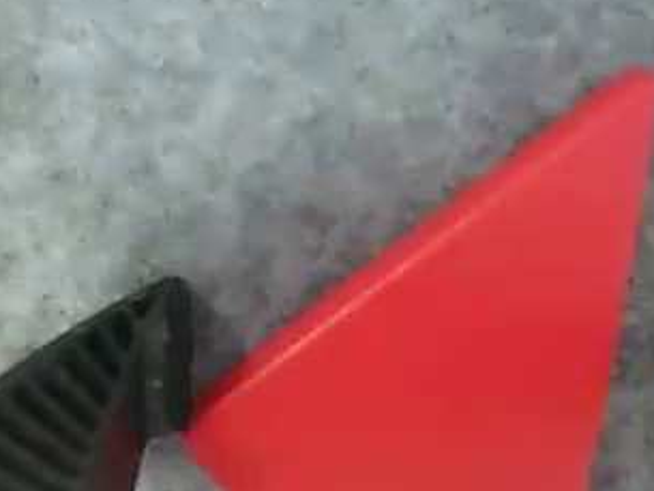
Question: Let me know the depth of the red triangle at (468, 374). Report lengths in mm.
Answer: 118 millimetres

Question: What's the range from the camera to the spot at (552, 425)? Report lengths in mm.
Answer: 121 millimetres

Question: In the actual world, the red triangle at (468, 374) is how far from the spot at (127, 266)? Report lengths in mm.
Answer: 43 millimetres

Question: Can you measure the spot at (575, 11) to the spot at (552, 425)? Report lengths in mm.
Answer: 49 millimetres

Question: I want to know how far the spot at (526, 331) is from the spot at (620, 123). Report lengths in mm.
Answer: 26 millimetres

Question: Camera-to-spot at (127, 266) range? Report lengths in mm.
Answer: 122 millimetres

